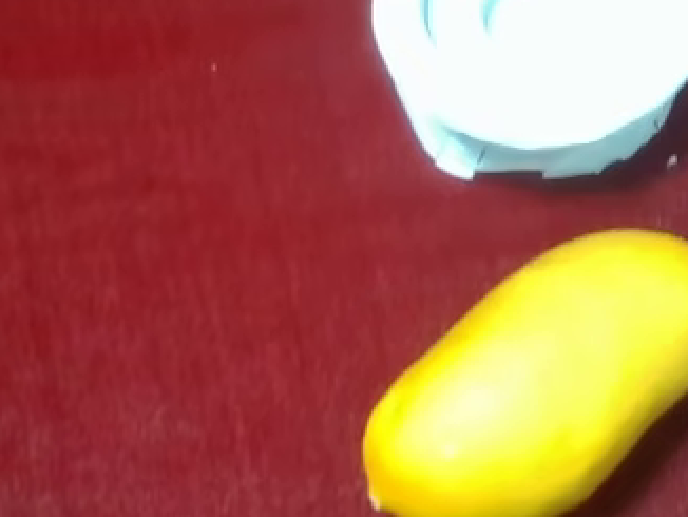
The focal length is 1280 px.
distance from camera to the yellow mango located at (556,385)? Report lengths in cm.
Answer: Somewhere near 34.9 cm.
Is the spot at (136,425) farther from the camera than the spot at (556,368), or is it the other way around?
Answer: The spot at (136,425) is deeper.
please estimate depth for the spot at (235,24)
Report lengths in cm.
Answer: That's 43.8 cm.
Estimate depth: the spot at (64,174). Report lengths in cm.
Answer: Maybe 42.4 cm.
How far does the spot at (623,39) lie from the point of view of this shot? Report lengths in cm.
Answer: It's roughly 39.9 cm from the lens.
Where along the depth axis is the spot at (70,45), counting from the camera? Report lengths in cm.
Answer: I'd estimate 43.7 cm.
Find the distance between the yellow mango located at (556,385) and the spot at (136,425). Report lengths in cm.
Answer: Best guess: 13.5 cm.
